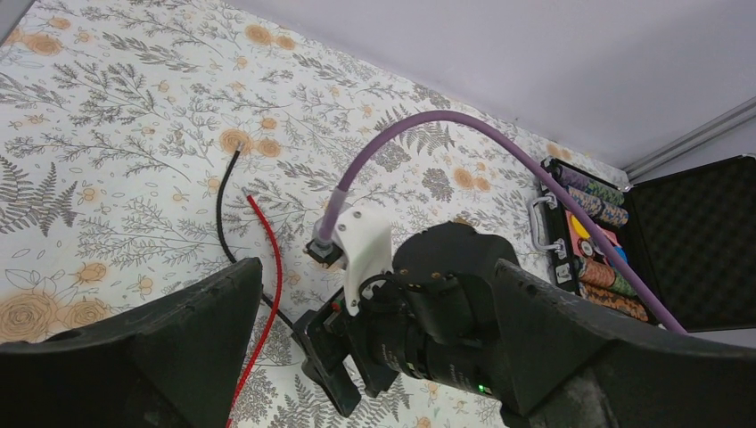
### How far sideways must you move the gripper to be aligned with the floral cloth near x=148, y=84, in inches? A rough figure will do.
left by 11

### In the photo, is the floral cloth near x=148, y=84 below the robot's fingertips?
no

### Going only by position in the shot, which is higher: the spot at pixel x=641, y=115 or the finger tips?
the spot at pixel x=641, y=115

